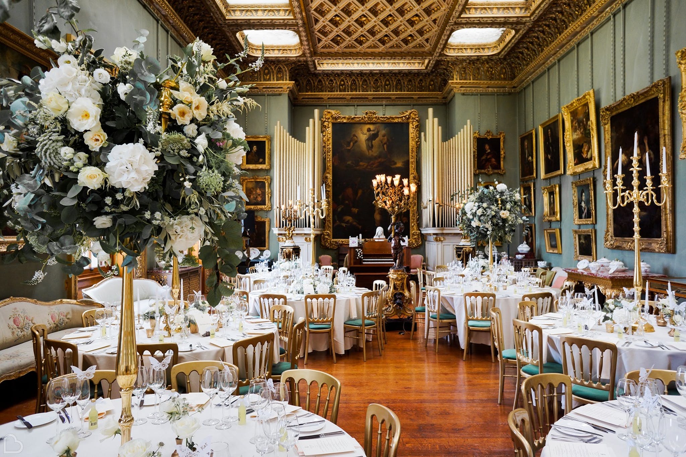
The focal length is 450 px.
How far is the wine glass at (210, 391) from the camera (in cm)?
214.3
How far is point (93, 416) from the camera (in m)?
2.113
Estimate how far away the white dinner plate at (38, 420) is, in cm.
218.0
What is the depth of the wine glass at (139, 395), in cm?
218.0
